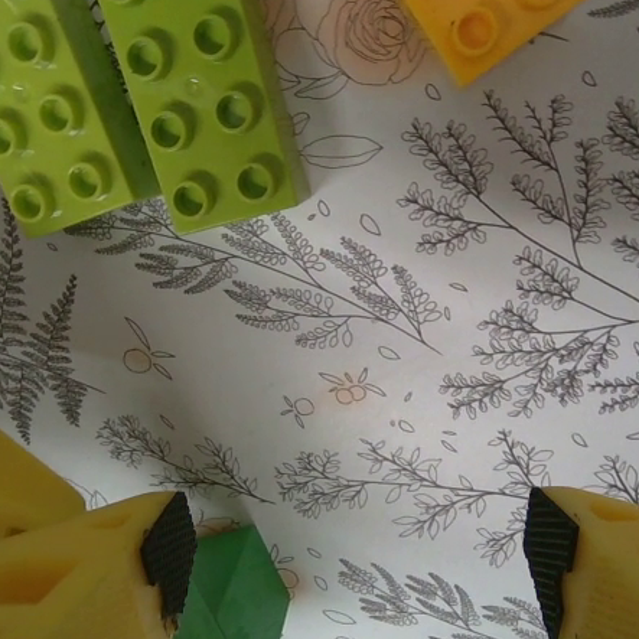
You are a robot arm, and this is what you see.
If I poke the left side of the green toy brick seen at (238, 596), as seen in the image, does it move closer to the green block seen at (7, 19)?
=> no
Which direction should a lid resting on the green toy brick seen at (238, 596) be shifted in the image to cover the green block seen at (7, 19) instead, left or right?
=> left
